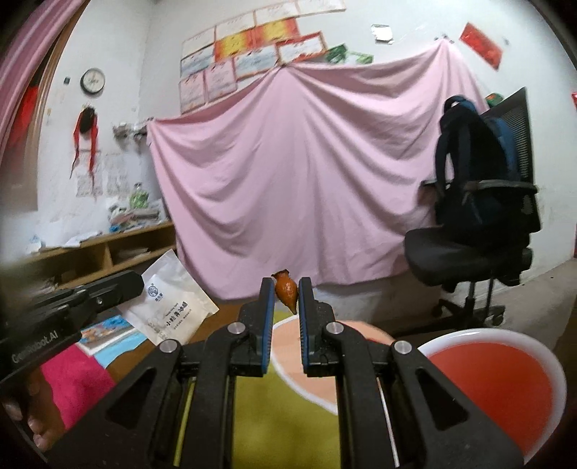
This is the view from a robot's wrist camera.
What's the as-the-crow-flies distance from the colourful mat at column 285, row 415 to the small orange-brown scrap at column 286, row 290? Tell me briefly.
Just about 15 cm.
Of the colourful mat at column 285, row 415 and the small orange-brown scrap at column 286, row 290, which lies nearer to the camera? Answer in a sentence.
I'd say the small orange-brown scrap.
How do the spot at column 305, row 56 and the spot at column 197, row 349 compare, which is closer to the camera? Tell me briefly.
The spot at column 197, row 349.
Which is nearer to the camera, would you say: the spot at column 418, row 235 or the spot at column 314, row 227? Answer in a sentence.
The spot at column 418, row 235 is nearer.
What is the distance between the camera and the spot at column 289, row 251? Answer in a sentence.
It's about 107 cm away.
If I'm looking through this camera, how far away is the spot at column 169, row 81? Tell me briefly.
114 cm from the camera.
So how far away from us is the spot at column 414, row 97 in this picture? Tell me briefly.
Looks like 80 cm.
